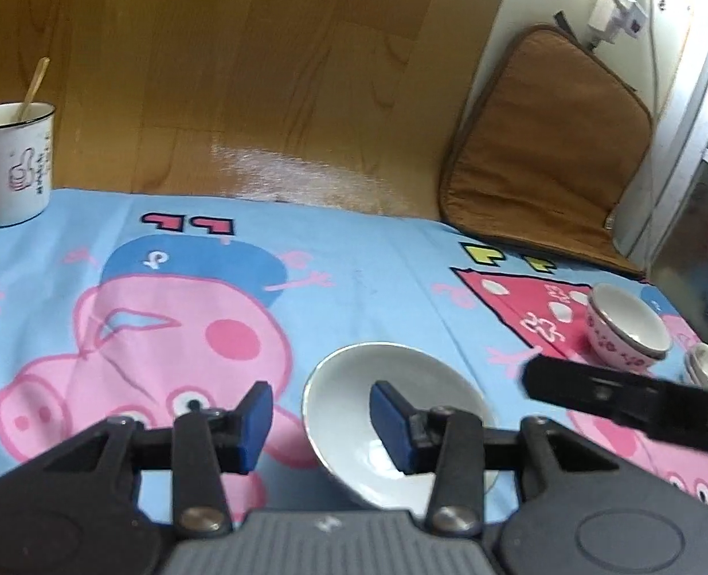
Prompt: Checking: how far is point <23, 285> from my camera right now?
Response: It's about 20.8 cm away.

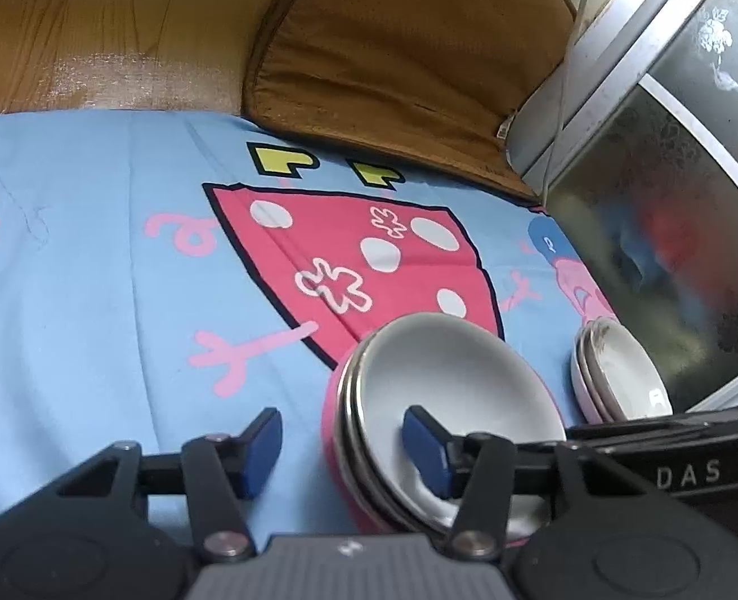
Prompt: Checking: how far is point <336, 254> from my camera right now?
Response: It's about 24.5 cm away.

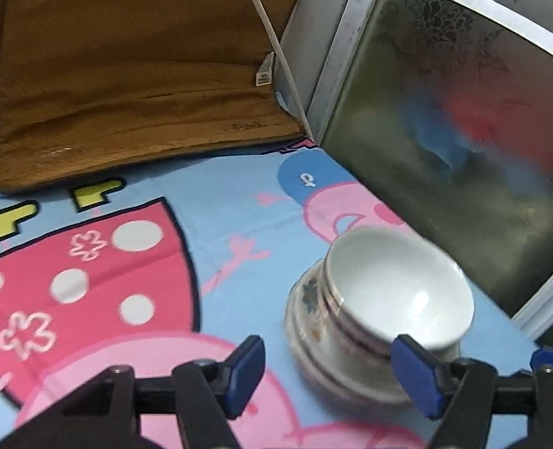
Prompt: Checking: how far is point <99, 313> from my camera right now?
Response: It's about 23.2 cm away.

